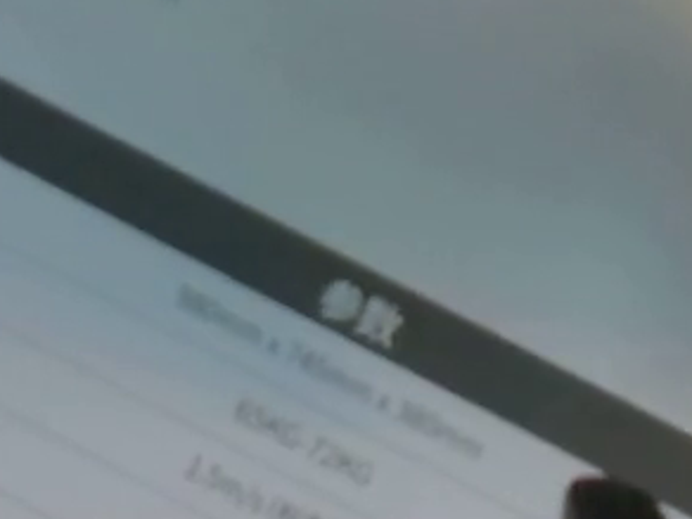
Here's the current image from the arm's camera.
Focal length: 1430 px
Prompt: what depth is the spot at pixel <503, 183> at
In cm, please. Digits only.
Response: 16.5

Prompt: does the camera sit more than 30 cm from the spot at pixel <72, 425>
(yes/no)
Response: no

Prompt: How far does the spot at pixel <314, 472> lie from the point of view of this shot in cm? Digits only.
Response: 16.8

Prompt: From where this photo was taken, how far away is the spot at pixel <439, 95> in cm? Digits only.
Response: 16.6

